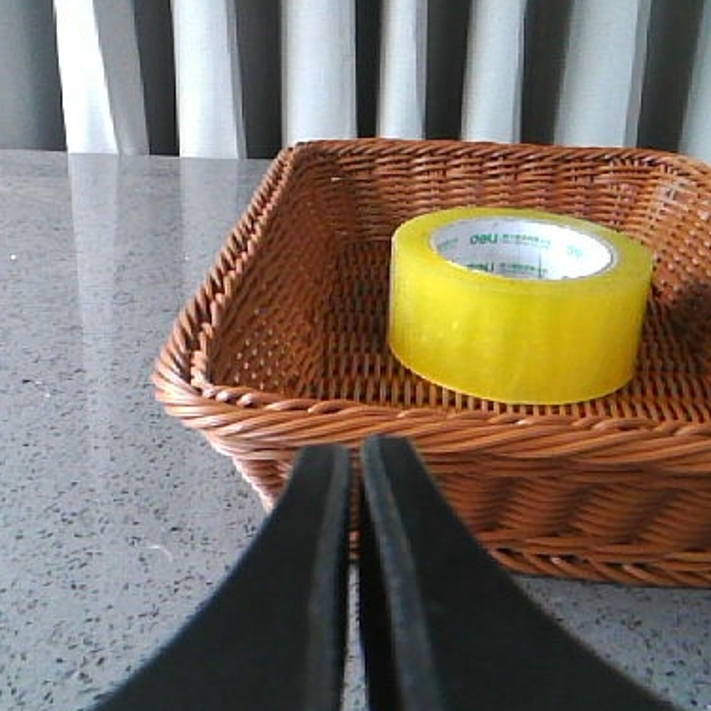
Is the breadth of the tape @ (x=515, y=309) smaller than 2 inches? no
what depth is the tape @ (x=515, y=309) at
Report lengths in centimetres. The tape @ (x=515, y=309) sits about 36.0 centimetres away.
